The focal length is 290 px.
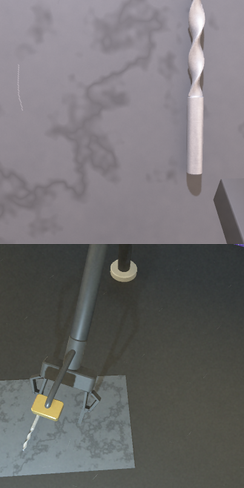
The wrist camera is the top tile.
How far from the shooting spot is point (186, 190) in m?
0.183

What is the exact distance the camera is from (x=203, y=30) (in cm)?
17.4

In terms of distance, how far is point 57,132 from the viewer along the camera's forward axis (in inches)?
6.68

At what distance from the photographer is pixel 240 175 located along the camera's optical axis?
0.186 m

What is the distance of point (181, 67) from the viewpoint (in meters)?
0.175

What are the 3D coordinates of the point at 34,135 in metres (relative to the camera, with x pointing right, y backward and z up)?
(-0.051, -0.168, -0.008)

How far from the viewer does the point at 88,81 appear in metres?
0.169

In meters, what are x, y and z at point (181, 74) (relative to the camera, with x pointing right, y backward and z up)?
(0.035, -0.175, 0.028)

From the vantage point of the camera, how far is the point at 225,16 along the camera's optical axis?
0.175 m

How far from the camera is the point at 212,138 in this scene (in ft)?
0.596

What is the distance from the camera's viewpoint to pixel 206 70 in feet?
0.580

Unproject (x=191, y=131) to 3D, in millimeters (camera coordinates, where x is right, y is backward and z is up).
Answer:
(41, -171, -5)
